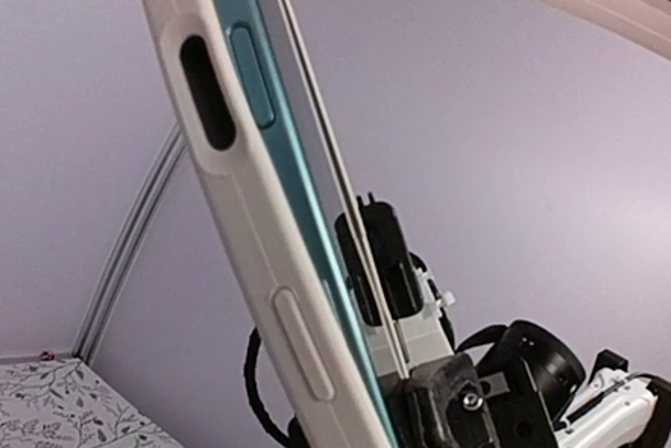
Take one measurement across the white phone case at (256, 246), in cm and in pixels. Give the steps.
Actual size ≈ 1.3 cm
Endpoints: (230, 257), (298, 230)
Size in the image = √((298 - 230)² + (257 - 230)²) = 73 px
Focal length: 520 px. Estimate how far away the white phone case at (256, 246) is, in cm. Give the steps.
Distance from the camera = focal length · actual size / size in the image = 520 · 1.3 / 73 = 9.3 cm
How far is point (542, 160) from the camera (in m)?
0.741
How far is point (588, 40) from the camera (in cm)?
74.7
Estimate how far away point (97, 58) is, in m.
0.630
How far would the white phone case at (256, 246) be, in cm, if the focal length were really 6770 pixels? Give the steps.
Distance from the camera = focal length · actual size / size in the image = 6770 · 1.3 / 73 = 120.6 cm
